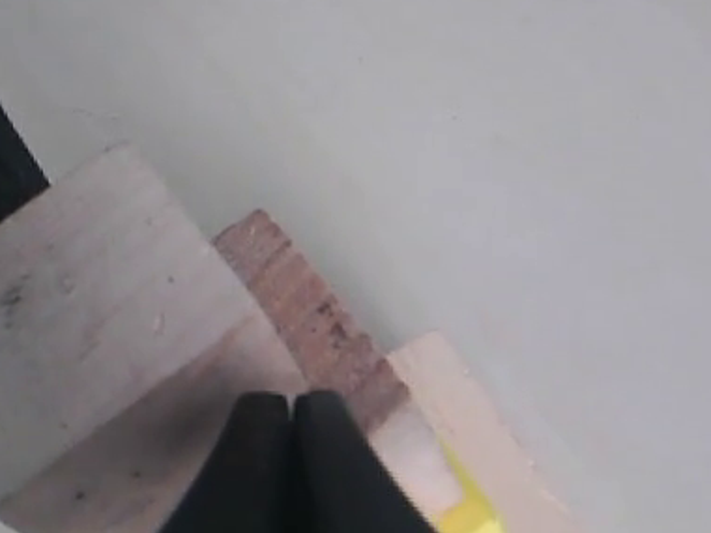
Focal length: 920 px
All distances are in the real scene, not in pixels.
**How far from the spot at pixel <521, 462> is the spot at pixel <622, 513>? Tell me briefly.**
Looks like 8.6 cm.

**How far from the spot at pixel <391, 66> is the spot at pixel <676, 81>? Tell me briefly.**
Looks like 12.6 cm.

**How far from the spot at pixel <201, 62> is the spot at pixel <315, 522>? Tell me briefly.**
Looks like 41.8 cm.

**If I'm looking through this camera, how far away is the spot at pixel <201, 62>? Tell me briefly.**
Looks like 47.8 cm.

**In terms of depth, which comes first from the camera: the spot at pixel <622, 513> or the spot at pixel <521, 462>? Answer in a sentence.**
The spot at pixel <521, 462> is closer.

**Between the spot at pixel <536, 436> and the spot at pixel <391, 66>, which is nearer the lens? Answer in a sentence.**
It's the spot at pixel <536, 436>.

**Is the spot at pixel <676, 81> at a shallower depth than the spot at pixel <315, 522>?**
No.

